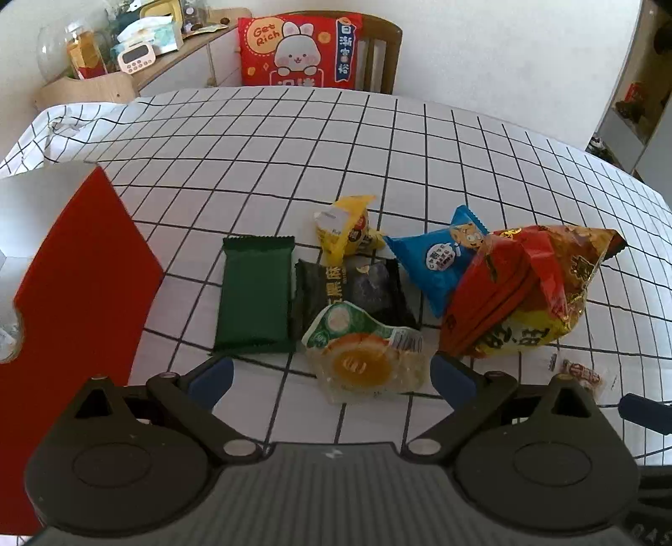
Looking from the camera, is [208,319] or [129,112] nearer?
[208,319]

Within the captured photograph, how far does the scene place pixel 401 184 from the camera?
0.27m

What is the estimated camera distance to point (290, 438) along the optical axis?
159mm

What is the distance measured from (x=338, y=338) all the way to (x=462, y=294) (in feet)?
0.23

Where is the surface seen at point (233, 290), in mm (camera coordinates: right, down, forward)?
(-65, 6, 199)

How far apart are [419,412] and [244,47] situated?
0.95 meters

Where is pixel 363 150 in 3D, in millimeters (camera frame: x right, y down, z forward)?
(31, -131, 296)

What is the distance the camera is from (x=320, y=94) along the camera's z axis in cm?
36.9

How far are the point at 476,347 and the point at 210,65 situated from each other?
81.8 cm

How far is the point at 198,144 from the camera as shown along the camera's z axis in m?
0.31

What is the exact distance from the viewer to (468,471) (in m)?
0.05

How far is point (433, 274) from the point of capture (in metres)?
0.18

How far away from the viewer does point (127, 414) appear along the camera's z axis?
0.208 ft

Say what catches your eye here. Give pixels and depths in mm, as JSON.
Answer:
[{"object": "red box", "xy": [80, 303], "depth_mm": 128}, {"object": "yellow packet", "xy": [347, 229], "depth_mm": 195}, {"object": "blue packet", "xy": [445, 256], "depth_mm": 182}, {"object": "green packet", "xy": [254, 294], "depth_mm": 198}, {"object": "black packet", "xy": [353, 288], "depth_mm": 176}, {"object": "red rabbit cushion", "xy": [300, 51], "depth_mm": 687}]

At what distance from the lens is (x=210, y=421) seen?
0.07m

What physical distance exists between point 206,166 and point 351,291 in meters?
0.22

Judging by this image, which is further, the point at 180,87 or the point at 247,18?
the point at 247,18

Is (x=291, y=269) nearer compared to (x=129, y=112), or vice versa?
(x=291, y=269)
